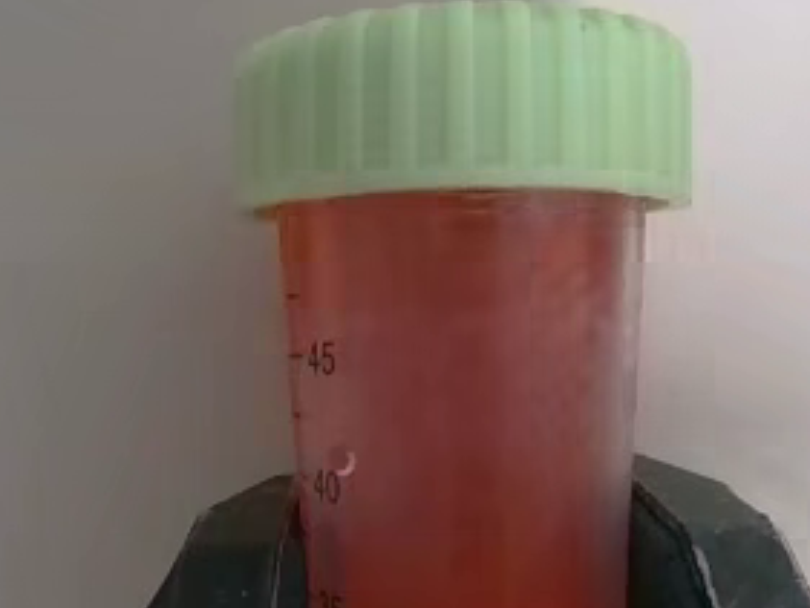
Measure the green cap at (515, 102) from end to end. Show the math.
True span: about 3.1 cm
Endpoints: (236, 107), (686, 100)
Span in pixels = sqrt((686 - 236)^2 + (107 - 100)^2) = 450 px
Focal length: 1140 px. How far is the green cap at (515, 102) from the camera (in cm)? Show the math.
Depth = focal length * true span / span in pixels = 1140 * 3.1 / 450 = 7.9 cm
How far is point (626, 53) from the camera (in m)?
0.074
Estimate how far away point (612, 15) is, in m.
0.074
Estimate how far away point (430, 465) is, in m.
0.077
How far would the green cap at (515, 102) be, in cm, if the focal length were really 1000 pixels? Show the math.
Depth = focal length * true span / span in pixels = 1000 * 3.1 / 450 = 6.9 cm
